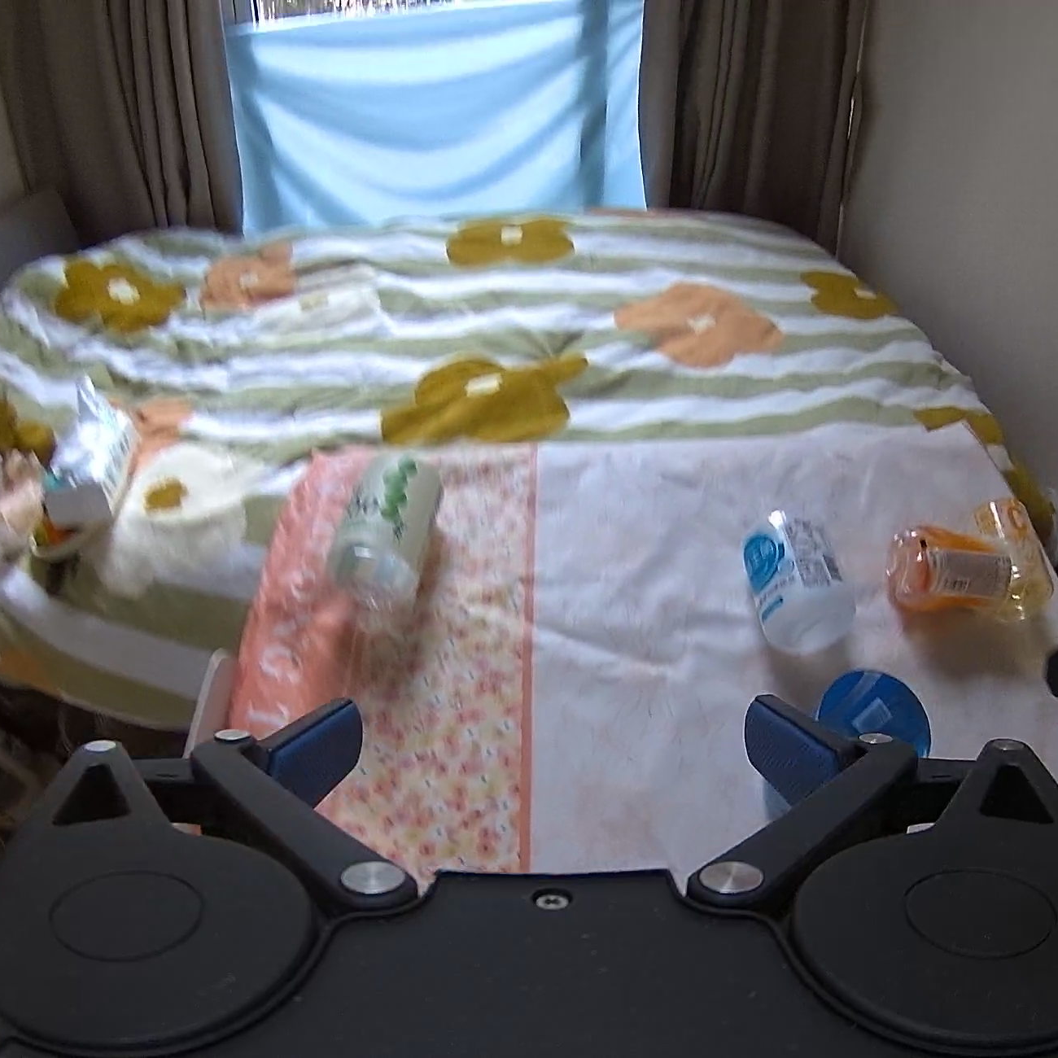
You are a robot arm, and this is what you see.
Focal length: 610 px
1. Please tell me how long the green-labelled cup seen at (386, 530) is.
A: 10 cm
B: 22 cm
A: 10 cm
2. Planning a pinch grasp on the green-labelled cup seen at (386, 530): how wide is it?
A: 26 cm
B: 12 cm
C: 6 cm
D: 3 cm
C: 6 cm
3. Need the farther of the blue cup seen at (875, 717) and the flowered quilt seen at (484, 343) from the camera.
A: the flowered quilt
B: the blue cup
A: the flowered quilt
